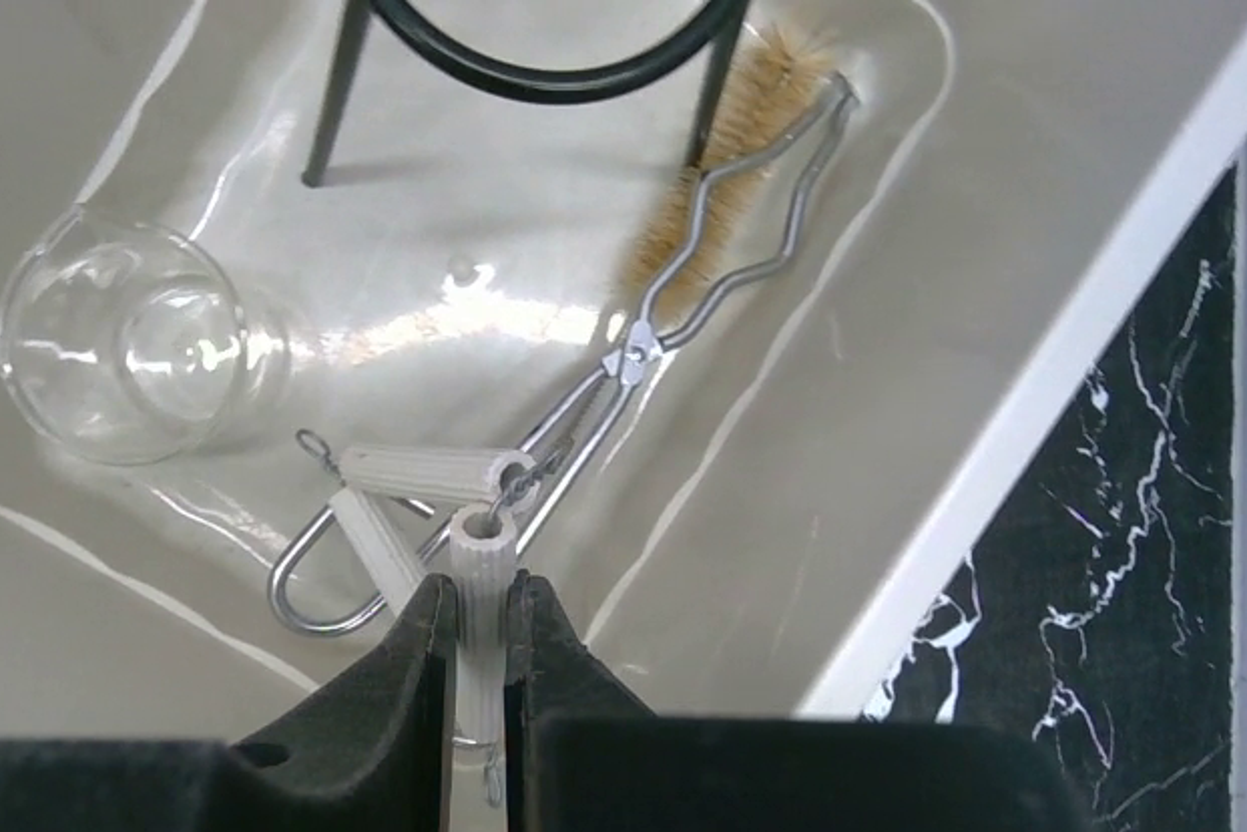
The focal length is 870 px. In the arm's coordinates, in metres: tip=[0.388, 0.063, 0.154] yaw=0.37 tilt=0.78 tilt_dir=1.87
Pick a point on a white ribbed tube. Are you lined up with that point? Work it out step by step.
White ribbed tube: at (478, 553)
Where the gripper would land if lowered straight down: (470, 506)
Offset right in the picture ≈ -0.002 m
Offset up in the picture ≈ 0.009 m, ignoring height (the point only appears below the landing spot because of the viewpoint)
Picture right, in the arm's axes = (cos(yaw), sin(yaw)) = (cos(0.37), sin(0.37)) = (0.932, 0.362)
Picture up, in the arm's axes = (-sin(yaw), cos(yaw)) = (-0.362, 0.932)
Move = offset right × picture right + offset up × picture up = -0.002 × (0.932, 0.362) + 0.009 × (-0.362, 0.932) = (-0.005, 0.008) m
Target = tip + move = (0.388, 0.063) + (-0.005, 0.008) = (0.383, 0.071) m
Distance to move = √((-0.005)² + 0.008²) = 0.009 m
Lined up (within 0.02 m)? 0.009 < 0.02, so yes
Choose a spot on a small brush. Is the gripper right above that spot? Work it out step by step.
Small brush: at (782, 69)
Where the gripper would land if lowered straight down: (470, 506)
Offset right in the picture ≈ 0.098 m
Offset up in the picture ≈ 0.138 m
Picture right, in the arm's axes = (cos(yaw), sin(yaw)) = (cos(0.37), sin(0.37)) = (0.932, 0.362)
Picture up, in the arm's axes = (-sin(yaw), cos(yaw)) = (-0.362, 0.932)
Move = offset right × picture right + offset up × picture up = 0.098 × (0.932, 0.362) + 0.138 × (-0.362, 0.932) = (0.041, 0.164) m
Target = tip + move = (0.388, 0.063) + (0.041, 0.164) = (0.429, 0.227) m
Distance to move = √(0.041² + 0.164²) = 0.169 m
Lined up (within 0.02 m)? 0.169 ≥ 0.02, so no
